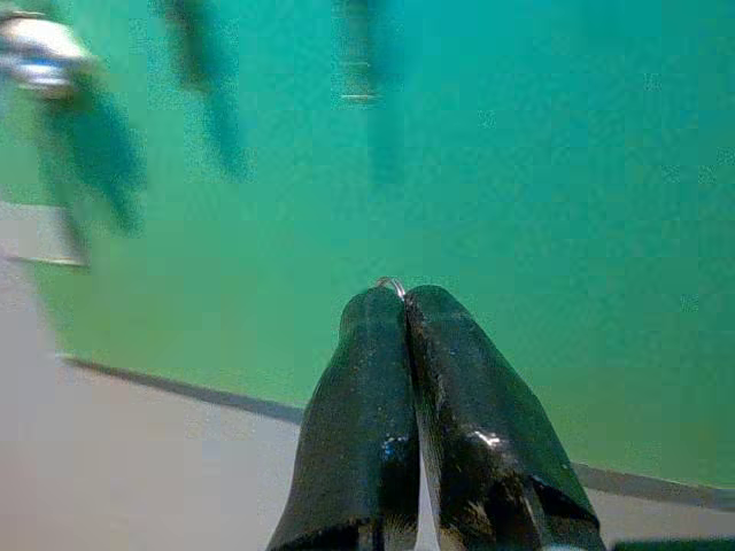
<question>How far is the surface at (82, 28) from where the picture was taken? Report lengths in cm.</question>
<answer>23.1 cm</answer>
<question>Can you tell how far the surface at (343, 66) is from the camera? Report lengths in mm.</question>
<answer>208 mm</answer>
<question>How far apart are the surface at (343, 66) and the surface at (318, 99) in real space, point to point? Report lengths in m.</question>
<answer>0.020 m</answer>
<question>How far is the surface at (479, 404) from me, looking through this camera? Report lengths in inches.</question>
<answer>2.4 in</answer>
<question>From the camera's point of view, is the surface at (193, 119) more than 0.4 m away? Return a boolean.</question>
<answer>false</answer>
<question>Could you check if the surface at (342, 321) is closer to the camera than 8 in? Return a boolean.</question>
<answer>true</answer>
